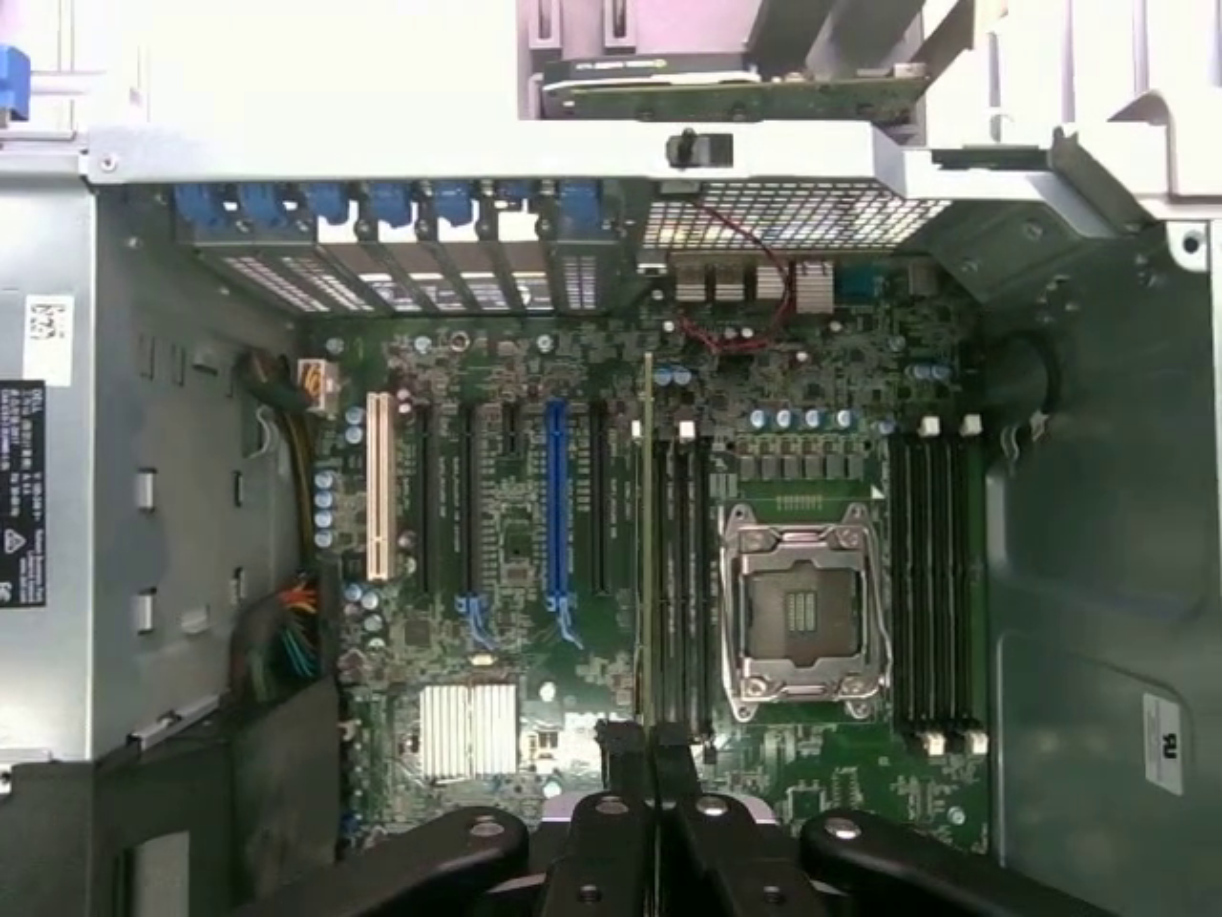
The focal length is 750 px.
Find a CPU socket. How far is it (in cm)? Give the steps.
Location: (804, 631)
Edge pixels: (804, 525), (807, 700)
Size in the image = sqrt((807 - 804)**2 + (700 - 525)**2) = 175 px
True size ~ 8.3 cm
Distance = focal length * true size / size in the image = 750 * 8.3 / 175 = 35.6 cm
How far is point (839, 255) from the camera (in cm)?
33.2
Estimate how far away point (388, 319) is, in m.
0.362
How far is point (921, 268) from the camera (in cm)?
34.1
